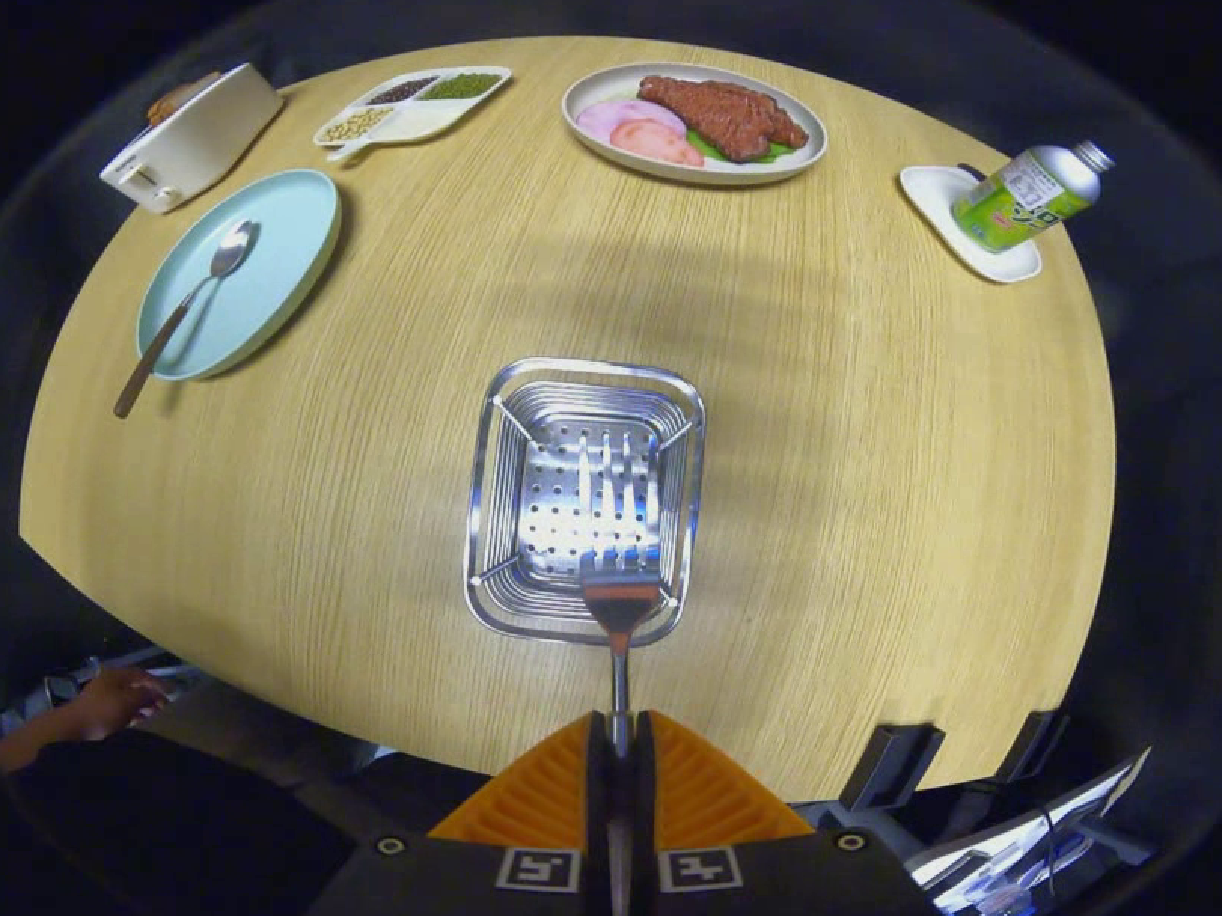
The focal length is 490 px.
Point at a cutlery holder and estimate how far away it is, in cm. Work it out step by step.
Position in the image: (507, 476)
Edges: (470, 489), (698, 515)
Size in the image = √((698 - 470)² + (515 - 489)²) = 229 px
Actual size ≈ 12.4 cm
Depth = focal length · actual size / size in the image = 490 · 12.4 / 229 = 26.5 cm
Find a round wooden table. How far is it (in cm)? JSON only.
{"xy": [882, 454], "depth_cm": 25.8}
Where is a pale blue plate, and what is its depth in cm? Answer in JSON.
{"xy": [279, 279], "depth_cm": 24.6}
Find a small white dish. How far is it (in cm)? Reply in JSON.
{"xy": [945, 205], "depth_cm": 25.5}
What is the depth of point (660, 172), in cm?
24.4
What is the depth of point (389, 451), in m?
0.263
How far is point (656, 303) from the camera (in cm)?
25.8
